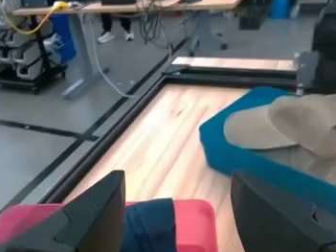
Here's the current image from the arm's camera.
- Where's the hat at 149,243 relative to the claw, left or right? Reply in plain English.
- Compared with the jaws, the hat at 149,243 is off to the left.
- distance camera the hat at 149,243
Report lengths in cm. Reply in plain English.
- The hat at 149,243 has a depth from the camera of 31 centimeters.
